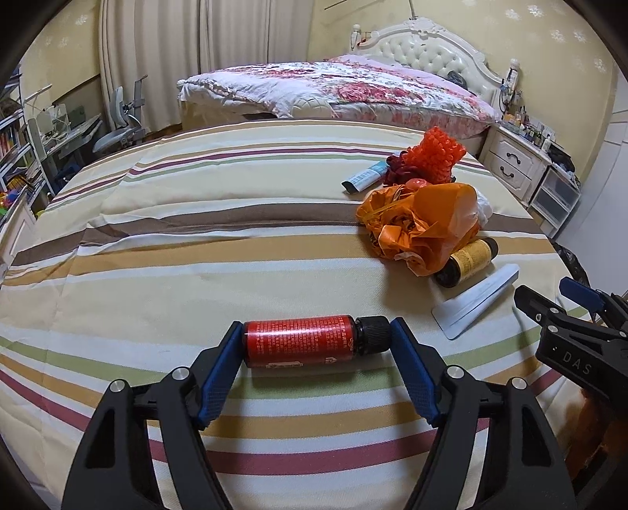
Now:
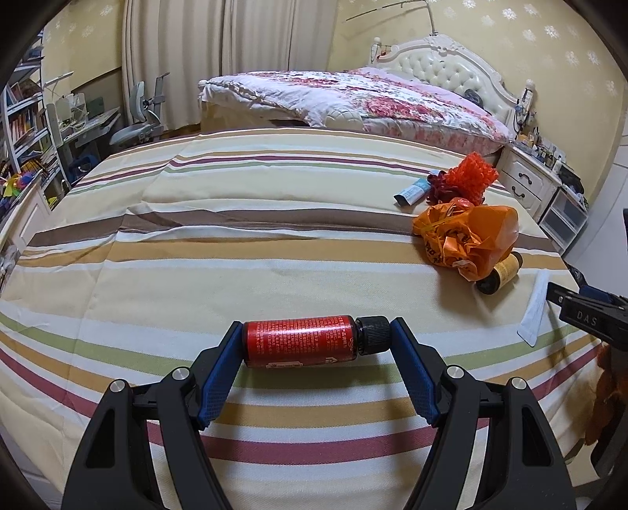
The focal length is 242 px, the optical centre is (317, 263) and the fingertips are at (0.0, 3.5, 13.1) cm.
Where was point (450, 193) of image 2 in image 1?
[408, 174]
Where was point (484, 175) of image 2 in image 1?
[446, 151]
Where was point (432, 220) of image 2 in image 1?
[375, 207]
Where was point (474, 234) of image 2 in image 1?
[419, 220]
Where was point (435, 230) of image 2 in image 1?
[379, 218]
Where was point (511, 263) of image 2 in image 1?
[479, 250]
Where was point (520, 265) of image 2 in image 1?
[494, 251]
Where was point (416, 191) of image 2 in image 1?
[369, 175]
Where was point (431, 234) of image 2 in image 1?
[373, 223]
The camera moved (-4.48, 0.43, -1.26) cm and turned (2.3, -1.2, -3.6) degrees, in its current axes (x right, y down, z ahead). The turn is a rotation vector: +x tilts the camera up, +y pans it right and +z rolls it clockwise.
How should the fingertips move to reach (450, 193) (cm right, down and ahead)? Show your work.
In image 1: (408, 174)
Lens distortion: too large to triangulate
Depth ≈ 21.4 cm
Right of the camera ≈ 13.7 cm
Down from the camera ≈ -7.3 cm
Offset = (right, down, depth) - fingertips = (13.7, -7.3, 21.4) - (0.0, 3.5, 13.1) = (13.7, -10.8, 8.3) cm
Would the fingertips close on that exact spot? no
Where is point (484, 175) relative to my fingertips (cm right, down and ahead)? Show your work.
In image 1: (446, 151)
Lens distortion: too large to triangulate
Depth ≈ 19.0 cm
Right of the camera ≈ 17.1 cm
Down from the camera ≈ -9.0 cm
Offset = (right, down, depth) - fingertips = (17.1, -9.0, 19.0) - (0.0, 3.5, 13.1) = (17.1, -12.5, 5.9) cm
Would the fingertips close on that exact spot? no
